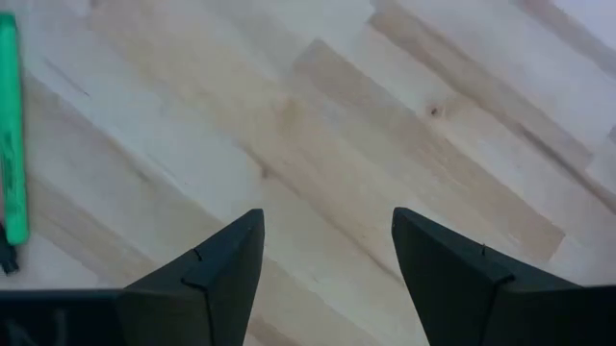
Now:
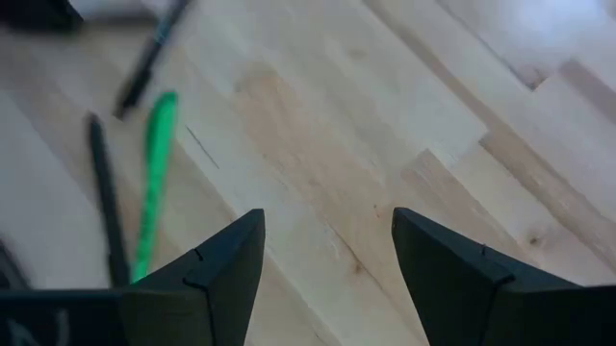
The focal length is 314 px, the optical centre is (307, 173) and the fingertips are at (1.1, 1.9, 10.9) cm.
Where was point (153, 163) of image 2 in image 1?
[2, 101]
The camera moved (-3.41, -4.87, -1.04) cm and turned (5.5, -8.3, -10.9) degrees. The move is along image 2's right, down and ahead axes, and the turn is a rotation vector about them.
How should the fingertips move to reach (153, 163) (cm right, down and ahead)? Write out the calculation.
Match in image 1: (2, 101)
Lens distortion: small
Corrected for the turn = (2, 101) rotated by (-5.5, 8.3, 10.9) degrees = (98, 94)
Parallax in y = 94 - 163 = -69 px
Pixels from centre = 94 - 173 = -79 px
Depth = (focal length * move down - pixels from centre * move ahead) / parallax = (314 * (-4.87) - (-79) * (-1.04)) / (-69) = (-1529.18 - 82.16) / (-69) = -1611.34 / (-69) = 23.4 cm
Right of the camera = (x - centre x) * depth / focal length = (153 - 307) * 23.4 / 314 = -11.5 cm
Down from the camera = (y - centre y) * depth / focal length = (163 - 173) * 23.4 / 314 = -0.7 cm
Offset = (right, down, depth) - fingertips = (-11.5, -0.7, 23.4) - (1.1, 1.9, 10.9) = (-12.6, -2.6, 12.5) cm
Would closing now pinch that exact spot? no
